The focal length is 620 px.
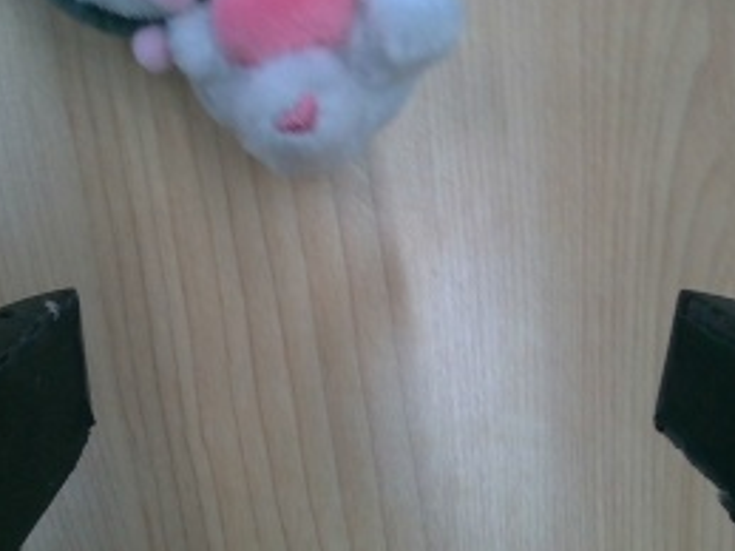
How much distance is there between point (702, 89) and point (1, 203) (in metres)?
0.196

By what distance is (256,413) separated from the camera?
168 millimetres

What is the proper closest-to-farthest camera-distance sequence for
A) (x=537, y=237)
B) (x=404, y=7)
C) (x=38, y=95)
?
1. (x=404, y=7)
2. (x=38, y=95)
3. (x=537, y=237)

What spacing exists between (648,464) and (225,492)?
12.5 centimetres

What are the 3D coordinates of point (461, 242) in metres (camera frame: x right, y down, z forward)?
(0.026, -0.009, 0.175)

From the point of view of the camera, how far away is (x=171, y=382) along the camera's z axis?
16.3cm

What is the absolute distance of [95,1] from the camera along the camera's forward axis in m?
0.131

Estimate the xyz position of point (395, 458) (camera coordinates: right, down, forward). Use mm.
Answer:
(8, 52, 176)

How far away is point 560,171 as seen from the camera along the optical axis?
178 millimetres

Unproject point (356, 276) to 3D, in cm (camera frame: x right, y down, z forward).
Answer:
(-0.3, 0.0, 17.0)

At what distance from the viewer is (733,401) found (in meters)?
0.082

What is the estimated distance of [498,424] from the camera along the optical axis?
18.1 centimetres

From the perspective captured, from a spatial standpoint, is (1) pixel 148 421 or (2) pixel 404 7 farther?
(1) pixel 148 421

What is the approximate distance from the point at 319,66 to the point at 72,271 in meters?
0.085

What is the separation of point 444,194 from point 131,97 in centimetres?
8.7

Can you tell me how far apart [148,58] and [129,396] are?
0.087 m

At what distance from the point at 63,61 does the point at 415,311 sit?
11.4cm

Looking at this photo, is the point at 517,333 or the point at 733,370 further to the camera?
the point at 517,333

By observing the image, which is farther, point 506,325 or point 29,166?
point 506,325

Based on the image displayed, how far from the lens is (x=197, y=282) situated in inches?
6.40

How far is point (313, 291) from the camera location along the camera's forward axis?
0.168 m

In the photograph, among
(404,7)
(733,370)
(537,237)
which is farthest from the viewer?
(537,237)

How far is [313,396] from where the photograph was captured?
171 millimetres
